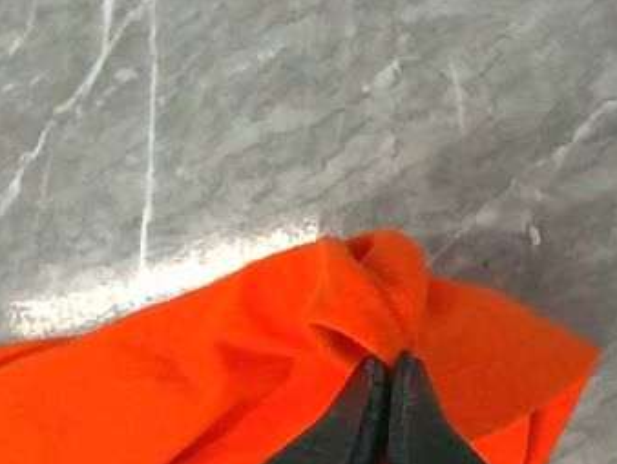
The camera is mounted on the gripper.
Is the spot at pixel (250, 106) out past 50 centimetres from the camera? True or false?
False
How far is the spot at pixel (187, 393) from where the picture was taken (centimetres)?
27.0
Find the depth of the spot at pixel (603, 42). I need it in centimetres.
25.8
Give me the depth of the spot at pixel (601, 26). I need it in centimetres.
25.9
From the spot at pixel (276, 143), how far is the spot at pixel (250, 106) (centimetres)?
1.8
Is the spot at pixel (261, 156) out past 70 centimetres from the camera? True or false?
False
